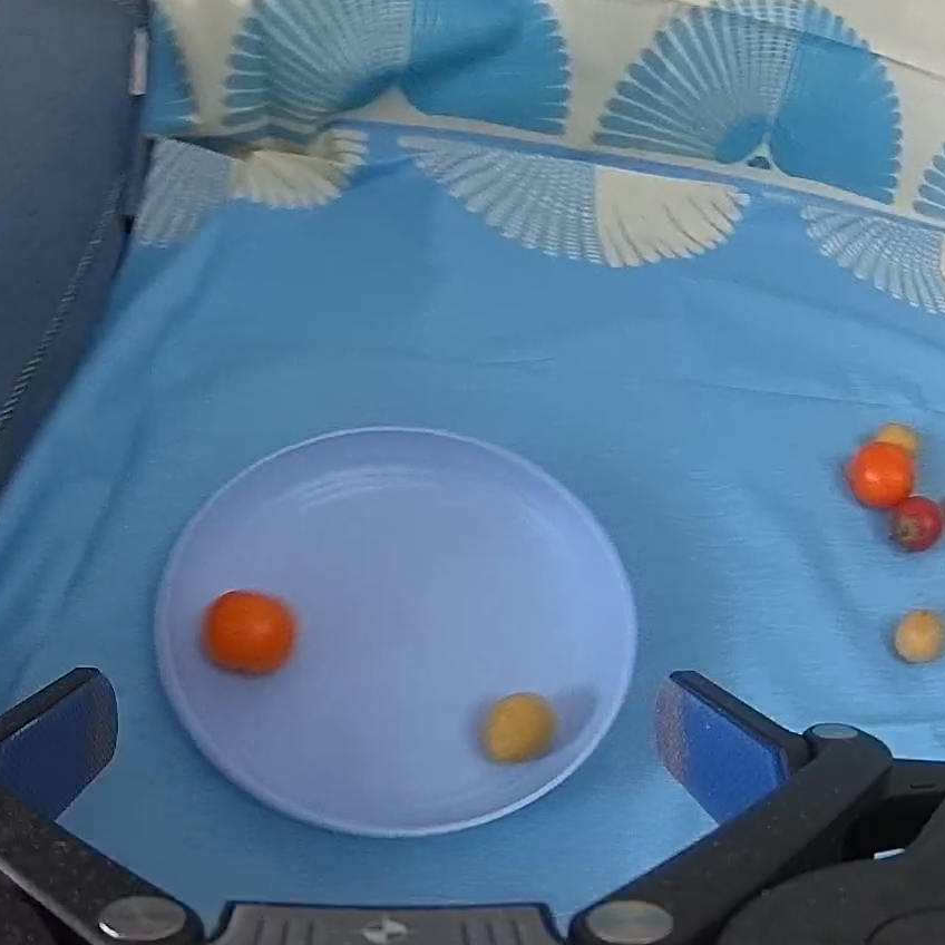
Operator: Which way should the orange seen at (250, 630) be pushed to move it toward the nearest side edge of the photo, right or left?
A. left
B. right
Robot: A.
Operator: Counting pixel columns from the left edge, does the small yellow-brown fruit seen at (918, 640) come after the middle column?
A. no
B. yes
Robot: B.
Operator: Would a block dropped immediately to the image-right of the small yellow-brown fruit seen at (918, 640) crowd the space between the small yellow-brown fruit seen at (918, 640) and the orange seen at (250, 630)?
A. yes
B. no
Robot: B.
